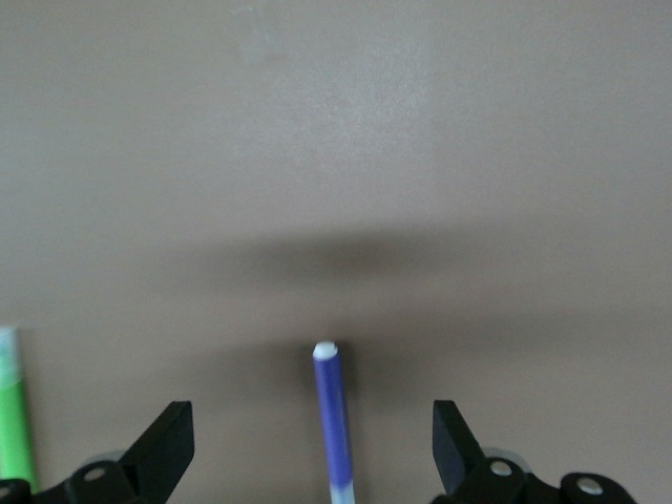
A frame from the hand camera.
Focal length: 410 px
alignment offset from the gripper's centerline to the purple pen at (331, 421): Right: 0.5 centimeters; down: 4.7 centimeters.
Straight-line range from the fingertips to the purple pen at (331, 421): 9.5 centimeters.
